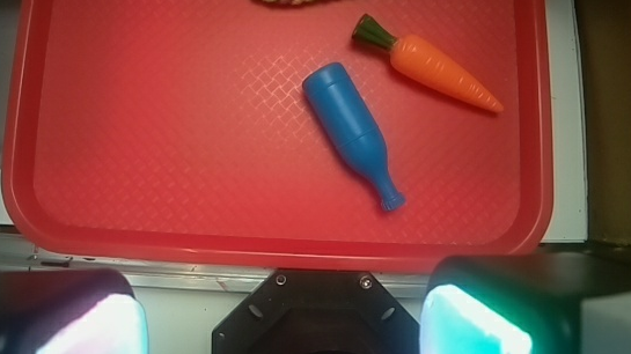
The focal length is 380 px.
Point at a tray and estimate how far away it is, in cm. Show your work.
Pixel: (266, 240)
Opposite edges: (16, 62), (548, 86)
Span in the image = sqrt((548 - 16)**2 + (86 - 62)**2) = 533 px
True span ~ 41.4 cm
Distance from the camera = focal length * true span / span in the image = 380 * 41.4 / 533 = 29.5 cm
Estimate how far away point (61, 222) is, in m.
0.290
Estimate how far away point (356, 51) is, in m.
0.298
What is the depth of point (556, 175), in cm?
29.1
